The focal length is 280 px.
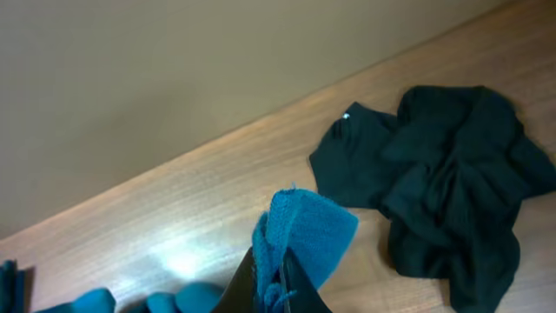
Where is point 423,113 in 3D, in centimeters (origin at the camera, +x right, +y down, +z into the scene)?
(21.7, -6.2, 41.0)

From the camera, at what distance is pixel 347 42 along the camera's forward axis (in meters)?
0.449

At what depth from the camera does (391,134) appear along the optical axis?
16.53 inches

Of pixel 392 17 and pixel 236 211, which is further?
pixel 236 211

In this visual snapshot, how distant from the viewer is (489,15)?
0.479 meters

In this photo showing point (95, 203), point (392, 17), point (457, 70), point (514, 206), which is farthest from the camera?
point (95, 203)

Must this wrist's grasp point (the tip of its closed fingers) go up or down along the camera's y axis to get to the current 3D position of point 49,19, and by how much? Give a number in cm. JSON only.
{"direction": "up", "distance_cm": 17.6}

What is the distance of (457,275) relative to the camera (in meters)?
0.340

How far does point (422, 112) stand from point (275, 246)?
0.401 meters

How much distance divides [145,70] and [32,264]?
1.880 ft

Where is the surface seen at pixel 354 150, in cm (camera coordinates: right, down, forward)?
(12.5, -0.8, 44.8)

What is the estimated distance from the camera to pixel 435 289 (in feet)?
1.214

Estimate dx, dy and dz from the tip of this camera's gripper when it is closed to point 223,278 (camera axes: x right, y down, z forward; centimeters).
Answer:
(-8.6, 17.1, 37.6)

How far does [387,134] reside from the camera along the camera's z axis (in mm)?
423

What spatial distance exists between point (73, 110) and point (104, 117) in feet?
0.139

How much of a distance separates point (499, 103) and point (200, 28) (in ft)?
1.378

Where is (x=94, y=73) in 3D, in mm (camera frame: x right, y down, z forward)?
(-234, -107, 362)

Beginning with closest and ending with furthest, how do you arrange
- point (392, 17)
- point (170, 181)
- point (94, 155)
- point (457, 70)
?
1. point (392, 17)
2. point (457, 70)
3. point (94, 155)
4. point (170, 181)

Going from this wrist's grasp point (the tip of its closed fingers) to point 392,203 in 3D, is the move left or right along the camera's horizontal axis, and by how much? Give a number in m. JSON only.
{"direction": "right", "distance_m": 0.154}

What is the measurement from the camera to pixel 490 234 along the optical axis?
1.127ft

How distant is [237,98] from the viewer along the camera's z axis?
0.492m

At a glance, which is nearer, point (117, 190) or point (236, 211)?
point (236, 211)

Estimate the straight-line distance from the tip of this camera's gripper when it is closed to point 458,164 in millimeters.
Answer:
346

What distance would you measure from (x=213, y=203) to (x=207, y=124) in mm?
148

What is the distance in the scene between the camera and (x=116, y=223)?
590 mm

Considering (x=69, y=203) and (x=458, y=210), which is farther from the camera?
(x=69, y=203)

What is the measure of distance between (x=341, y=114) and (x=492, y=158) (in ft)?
0.759
